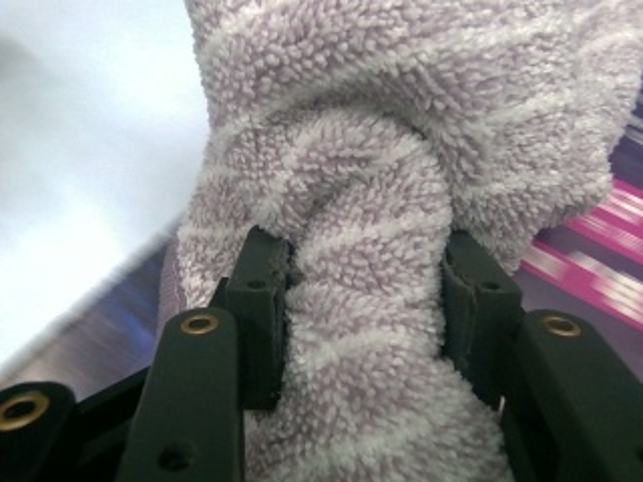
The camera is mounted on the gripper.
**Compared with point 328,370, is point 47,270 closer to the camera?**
No.

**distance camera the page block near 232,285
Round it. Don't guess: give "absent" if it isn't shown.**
absent

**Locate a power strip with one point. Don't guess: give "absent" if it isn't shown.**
absent

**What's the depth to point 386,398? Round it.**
Somewhere near 3 in.

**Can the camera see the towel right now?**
Yes.

